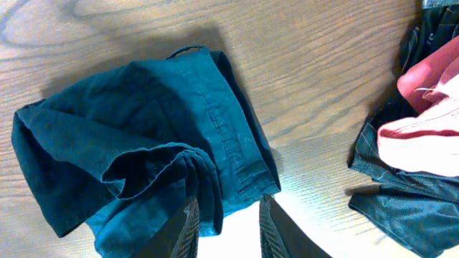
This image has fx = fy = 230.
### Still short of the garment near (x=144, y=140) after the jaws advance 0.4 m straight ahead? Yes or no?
no

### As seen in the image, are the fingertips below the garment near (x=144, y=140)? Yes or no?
yes

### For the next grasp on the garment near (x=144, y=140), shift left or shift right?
left

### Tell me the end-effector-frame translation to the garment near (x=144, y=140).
left 0.094 m; down 0.050 m; forward 0.159 m

